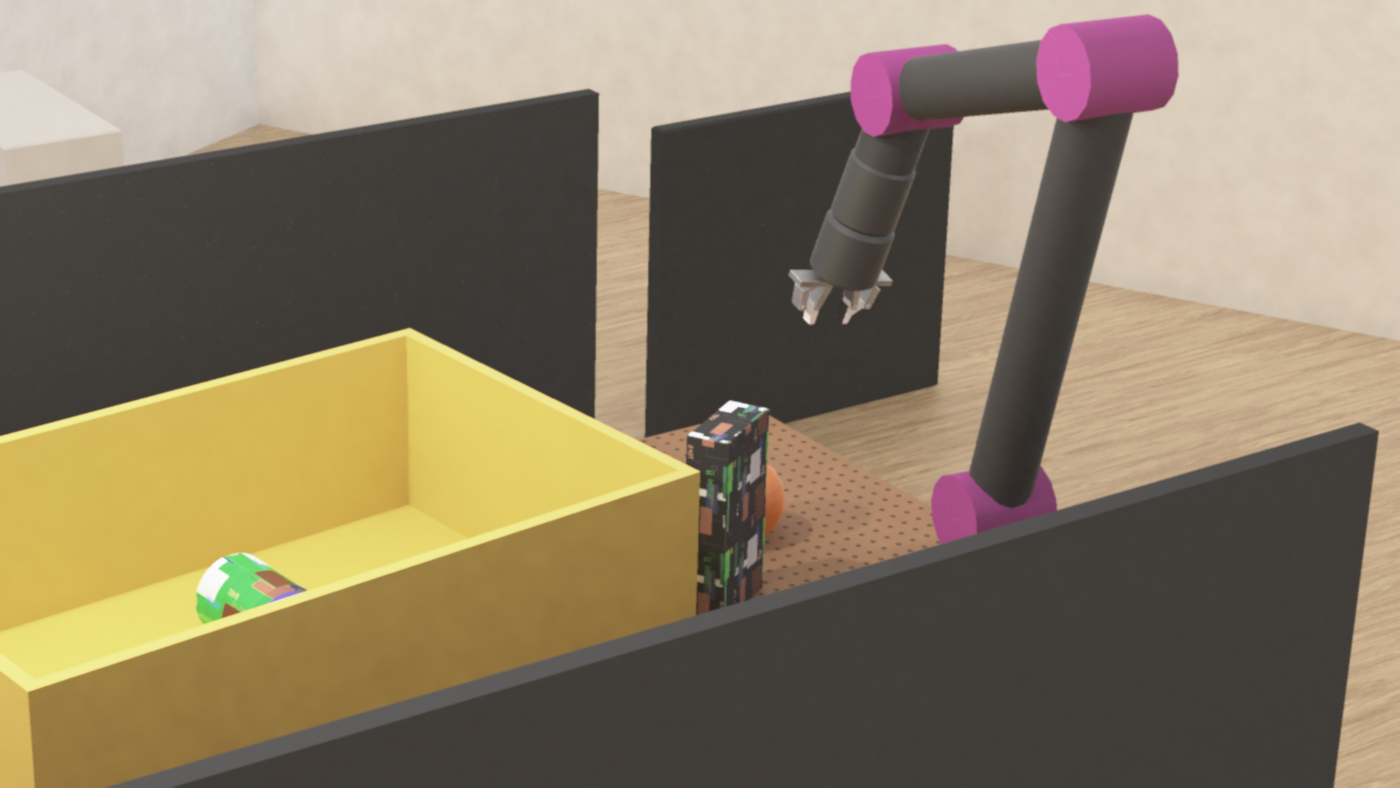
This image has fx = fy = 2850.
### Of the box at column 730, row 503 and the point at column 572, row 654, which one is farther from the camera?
box at column 730, row 503

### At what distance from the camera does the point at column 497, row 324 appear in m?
3.0

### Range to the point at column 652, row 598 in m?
2.3

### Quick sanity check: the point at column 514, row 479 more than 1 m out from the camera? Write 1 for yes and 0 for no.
1

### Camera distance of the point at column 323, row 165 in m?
2.8

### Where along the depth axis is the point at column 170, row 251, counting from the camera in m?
2.8

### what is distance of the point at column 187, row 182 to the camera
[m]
2.8

